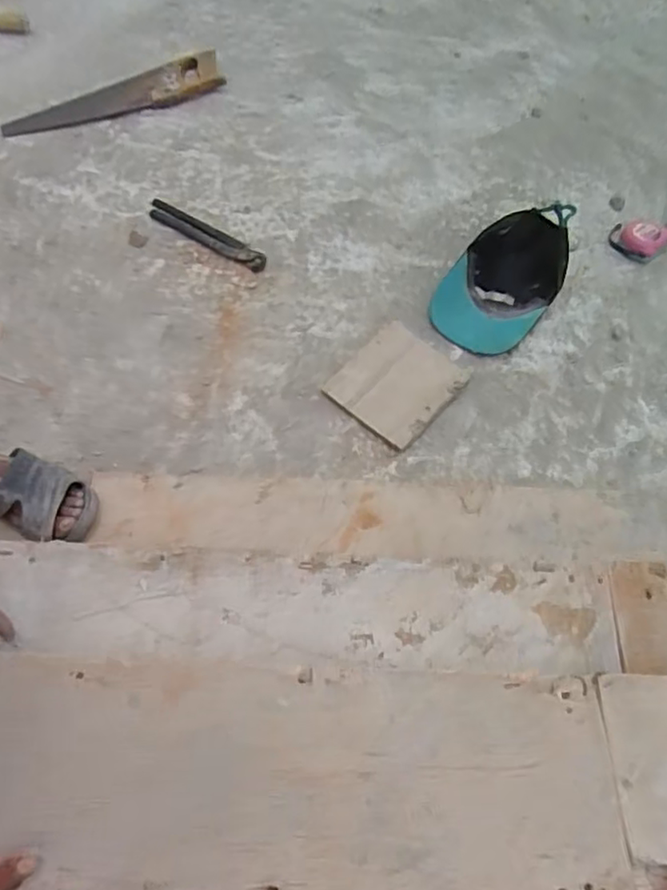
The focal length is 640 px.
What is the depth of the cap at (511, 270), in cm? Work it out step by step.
Opposite edges: (568, 204), (459, 348)
Real size ≈ 30.7 cm
Size in the image = sqrt((568 - 459)^2 + (348 - 204)^2) = 181 px
Depth = focal length * real size / size in the image = 640 * 30.7 / 181 = 108.6 cm
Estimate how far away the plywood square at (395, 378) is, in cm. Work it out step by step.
Opposite edges: (356, 352), (437, 416)
Real size ≈ 16.5 cm
Size in the image = sqrt((437 - 356)^2 + (416 - 352)^2) = 103 px
Depth = focal length * real size / size in the image = 640 * 16.5 / 103 = 102.5 cm
